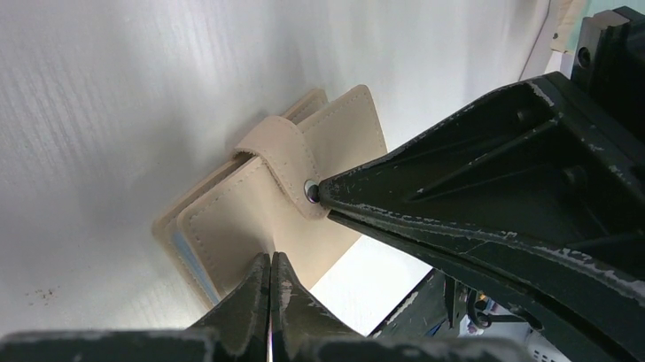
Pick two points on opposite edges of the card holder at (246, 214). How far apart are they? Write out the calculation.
True size: about 11.2 cm
Opposite edges: (196, 289), (377, 117)
Size in pixels = sqrt((377 - 196)^2 + (289 - 117)^2) = 250 px
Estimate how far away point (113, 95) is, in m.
0.12
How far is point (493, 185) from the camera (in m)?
0.12
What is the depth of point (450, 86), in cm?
27.9
